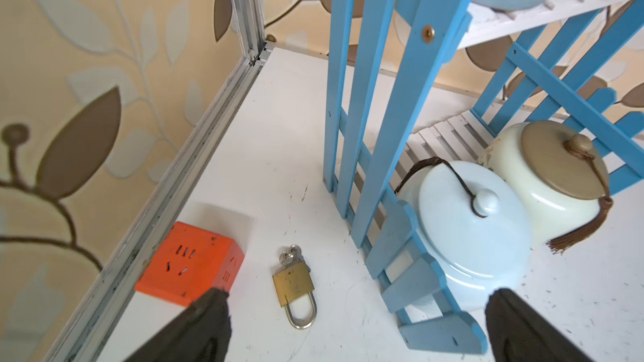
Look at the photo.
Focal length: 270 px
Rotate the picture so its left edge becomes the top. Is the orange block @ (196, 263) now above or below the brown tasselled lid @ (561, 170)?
above
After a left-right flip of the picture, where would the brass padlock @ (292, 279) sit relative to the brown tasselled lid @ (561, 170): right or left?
right
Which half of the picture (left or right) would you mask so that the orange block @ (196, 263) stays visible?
right
